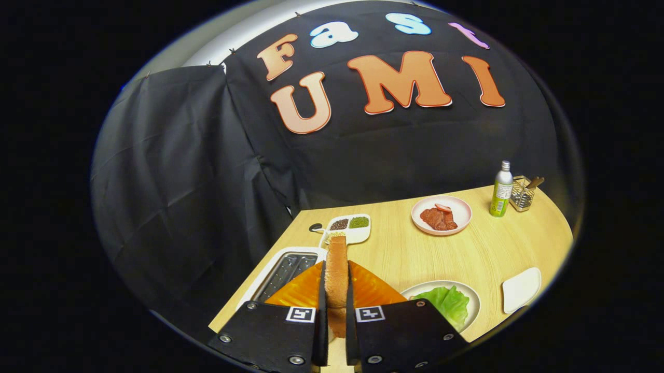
Depth-wise, of the toaster seen at column 282, row 269 and point column 280, row 162, the nearer is the toaster seen at column 282, row 269.
A straight line from the toaster seen at column 282, row 269 to point column 325, row 234 would be 31.5 centimeters long.
Of point column 335, row 171 and point column 407, row 109, the more remote from the camera is point column 335, row 171.
In this image, the depth of point column 244, row 286 is roughly 40.2 centimeters.
distance from point column 335, row 171 to point column 280, row 162 is roughly 35.2 centimeters
